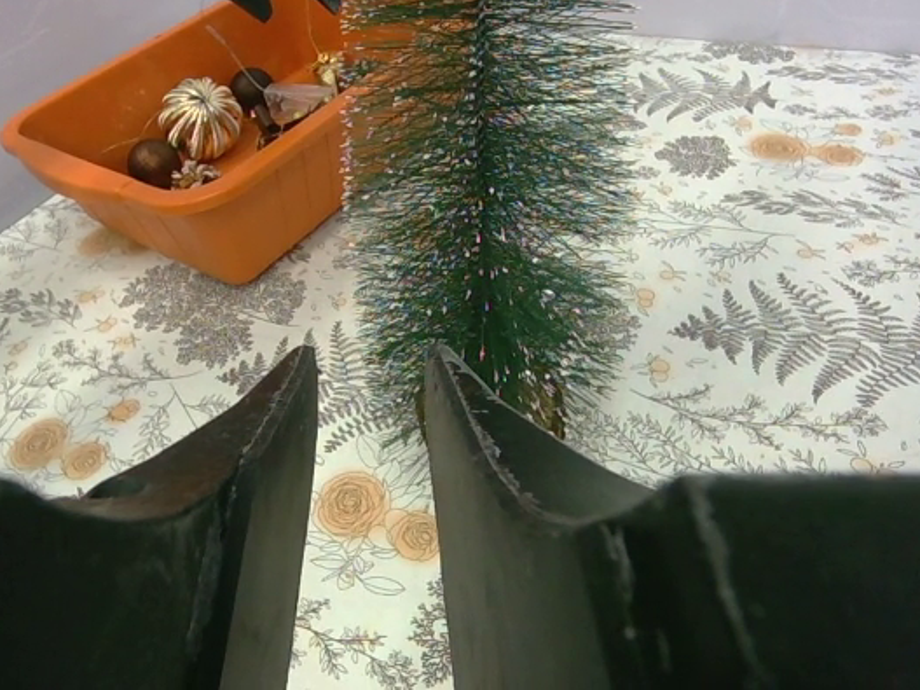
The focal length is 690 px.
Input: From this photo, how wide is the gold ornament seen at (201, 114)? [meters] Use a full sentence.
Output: The span of the gold ornament seen at (201, 114) from edge to edge is 0.070 meters.
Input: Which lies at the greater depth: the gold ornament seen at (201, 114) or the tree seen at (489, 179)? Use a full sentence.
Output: As for the gold ornament seen at (201, 114) and the tree seen at (489, 179), the farther away is the gold ornament.
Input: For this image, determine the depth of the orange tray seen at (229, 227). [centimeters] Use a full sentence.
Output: The z-distance from the camera to the orange tray seen at (229, 227) is 45.3 centimeters.
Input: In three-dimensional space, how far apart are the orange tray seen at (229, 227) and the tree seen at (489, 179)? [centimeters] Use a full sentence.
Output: The actual distance between the orange tray seen at (229, 227) and the tree seen at (489, 179) is close to 22.3 centimeters.
